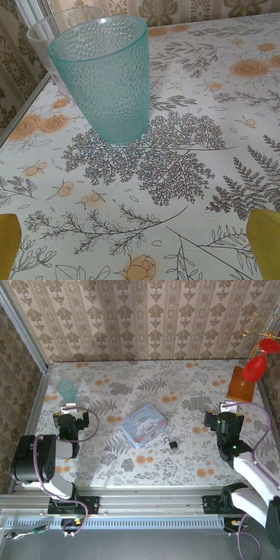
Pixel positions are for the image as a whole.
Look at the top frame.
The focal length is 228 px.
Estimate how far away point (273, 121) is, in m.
0.209
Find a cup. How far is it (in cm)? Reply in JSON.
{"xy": [104, 76], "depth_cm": 15.7}
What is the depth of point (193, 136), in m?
0.215
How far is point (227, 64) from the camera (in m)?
0.285
